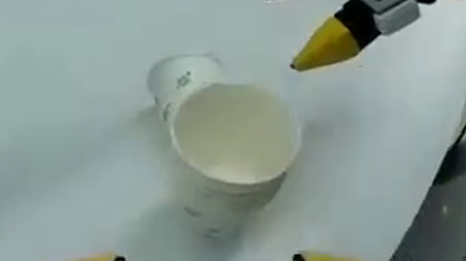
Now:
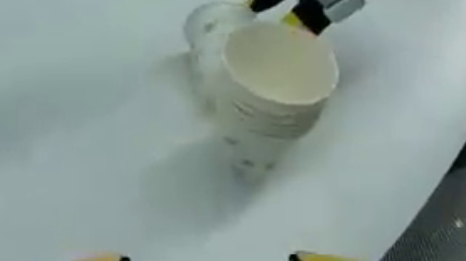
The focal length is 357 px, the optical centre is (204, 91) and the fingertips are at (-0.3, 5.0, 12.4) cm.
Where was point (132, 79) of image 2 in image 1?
[101, 137]
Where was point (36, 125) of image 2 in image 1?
[4, 197]
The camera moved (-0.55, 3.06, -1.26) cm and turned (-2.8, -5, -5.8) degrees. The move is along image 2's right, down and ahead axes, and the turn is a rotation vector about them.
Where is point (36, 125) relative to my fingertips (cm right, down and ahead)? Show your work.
In image 1: (4, 197)
Lens distortion: too large to triangulate
Depth by eye ≈ 29.1 cm
Right of the camera ≈ -14.9 cm
Down from the camera ≈ 3.0 cm
From the fingertips = (right, down, depth) − fingertips = (-14.9, 3.0, 29.1) − (-0.3, 5.0, 12.4) = (-14.6, -2.0, 16.7) cm
Between the fingers? no
